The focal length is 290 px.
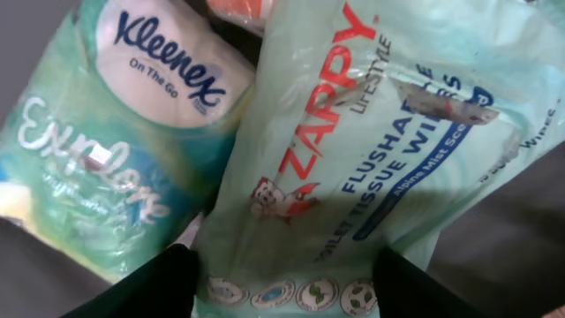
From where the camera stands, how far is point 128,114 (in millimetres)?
65

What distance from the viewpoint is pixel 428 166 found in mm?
65

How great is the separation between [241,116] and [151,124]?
0.021 meters

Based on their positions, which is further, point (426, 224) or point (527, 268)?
point (527, 268)

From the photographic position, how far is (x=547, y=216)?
0.100 metres

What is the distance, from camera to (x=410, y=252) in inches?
3.67

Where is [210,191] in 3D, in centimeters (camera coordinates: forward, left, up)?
(7.5, 1.9, -0.8)

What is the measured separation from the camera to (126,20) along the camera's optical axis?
6.1cm

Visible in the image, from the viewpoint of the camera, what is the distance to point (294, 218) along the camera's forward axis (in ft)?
0.233

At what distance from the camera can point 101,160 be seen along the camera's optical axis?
66 mm

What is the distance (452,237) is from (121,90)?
11.5 cm

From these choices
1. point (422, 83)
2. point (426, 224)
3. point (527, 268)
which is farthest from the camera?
point (527, 268)

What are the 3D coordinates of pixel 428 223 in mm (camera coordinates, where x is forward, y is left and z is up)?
(80, -41, -18)

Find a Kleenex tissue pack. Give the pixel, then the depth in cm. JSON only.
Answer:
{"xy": [124, 132], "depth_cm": 6.6}

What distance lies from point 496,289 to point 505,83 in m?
0.089

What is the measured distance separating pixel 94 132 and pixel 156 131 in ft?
0.046

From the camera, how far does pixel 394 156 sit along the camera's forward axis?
62mm

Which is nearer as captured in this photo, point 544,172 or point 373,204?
point 373,204
